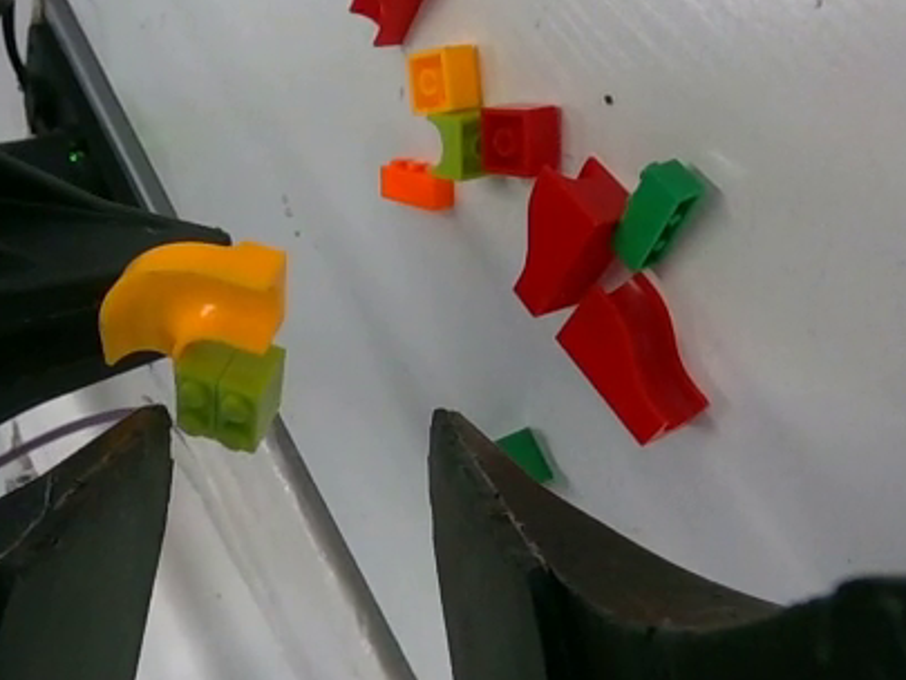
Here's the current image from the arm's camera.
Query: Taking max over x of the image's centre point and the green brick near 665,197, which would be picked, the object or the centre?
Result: the object
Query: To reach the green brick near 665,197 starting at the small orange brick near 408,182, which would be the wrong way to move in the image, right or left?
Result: left
